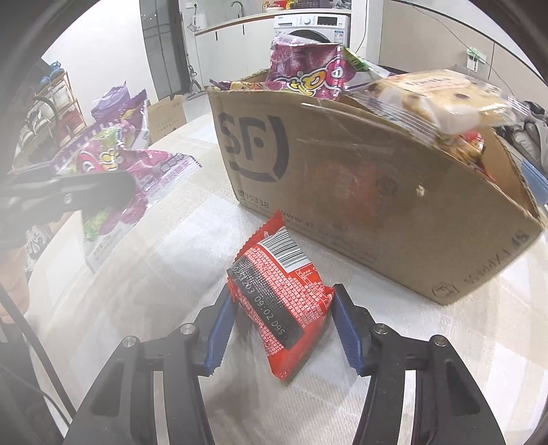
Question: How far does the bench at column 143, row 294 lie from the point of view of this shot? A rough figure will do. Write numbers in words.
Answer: fourteen centimetres

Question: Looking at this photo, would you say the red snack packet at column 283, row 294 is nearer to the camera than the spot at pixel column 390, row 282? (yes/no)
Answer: yes

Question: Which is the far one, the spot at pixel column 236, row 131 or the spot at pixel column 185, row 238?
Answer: the spot at pixel column 185, row 238

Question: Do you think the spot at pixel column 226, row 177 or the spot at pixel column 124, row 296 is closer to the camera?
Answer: the spot at pixel column 124, row 296

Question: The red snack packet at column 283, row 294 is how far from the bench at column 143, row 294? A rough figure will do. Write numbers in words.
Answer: thirteen centimetres

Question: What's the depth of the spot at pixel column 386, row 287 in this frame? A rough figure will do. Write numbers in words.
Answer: fourteen centimetres

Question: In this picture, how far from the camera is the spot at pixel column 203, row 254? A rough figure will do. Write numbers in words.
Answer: sixteen centimetres

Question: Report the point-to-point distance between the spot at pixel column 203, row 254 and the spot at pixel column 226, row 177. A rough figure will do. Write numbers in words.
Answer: ten centimetres

